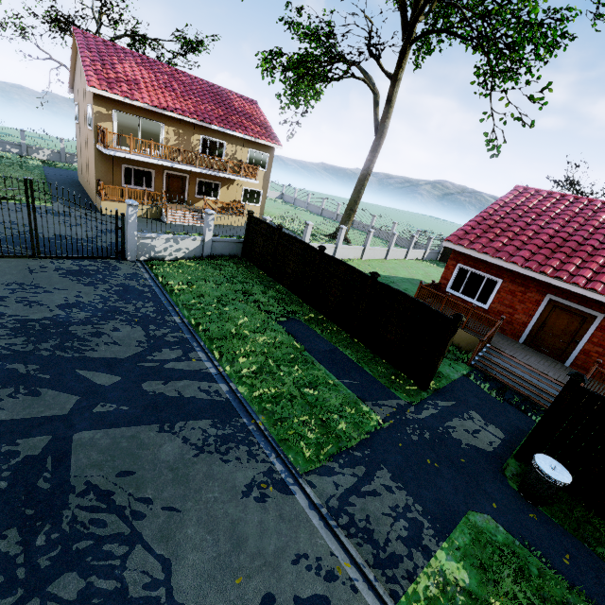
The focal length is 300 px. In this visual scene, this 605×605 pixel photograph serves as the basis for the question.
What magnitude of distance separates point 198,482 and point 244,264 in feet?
38.4

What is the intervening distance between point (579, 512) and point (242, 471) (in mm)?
7146

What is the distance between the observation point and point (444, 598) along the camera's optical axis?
4.57 meters

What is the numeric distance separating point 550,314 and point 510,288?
1653 millimetres

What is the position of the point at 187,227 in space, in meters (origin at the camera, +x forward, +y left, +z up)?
(20.73, 7.87, 5.15)

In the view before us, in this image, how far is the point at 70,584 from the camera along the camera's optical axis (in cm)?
377

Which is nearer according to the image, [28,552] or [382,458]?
[28,552]

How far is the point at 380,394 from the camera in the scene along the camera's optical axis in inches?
338

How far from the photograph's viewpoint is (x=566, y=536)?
5.90 m

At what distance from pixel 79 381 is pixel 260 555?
5.19 m

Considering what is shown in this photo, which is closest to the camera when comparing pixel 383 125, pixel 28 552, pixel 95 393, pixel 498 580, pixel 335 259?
pixel 28 552

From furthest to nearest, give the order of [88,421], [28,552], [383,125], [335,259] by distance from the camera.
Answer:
[383,125] > [335,259] > [88,421] > [28,552]

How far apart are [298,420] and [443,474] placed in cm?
336

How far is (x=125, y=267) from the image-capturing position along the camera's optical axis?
12.5 metres

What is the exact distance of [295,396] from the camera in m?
7.79

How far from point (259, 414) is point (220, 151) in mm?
22373

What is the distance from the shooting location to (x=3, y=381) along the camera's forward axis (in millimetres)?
6191

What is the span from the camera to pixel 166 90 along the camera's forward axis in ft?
68.4

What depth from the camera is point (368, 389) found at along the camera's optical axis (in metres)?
8.66

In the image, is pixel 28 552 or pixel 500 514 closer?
pixel 28 552

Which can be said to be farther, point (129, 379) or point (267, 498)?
point (129, 379)

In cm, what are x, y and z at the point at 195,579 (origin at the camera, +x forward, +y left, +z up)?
(410, 145, -376)

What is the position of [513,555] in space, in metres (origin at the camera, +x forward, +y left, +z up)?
(5.34, -3.73, -4.46)
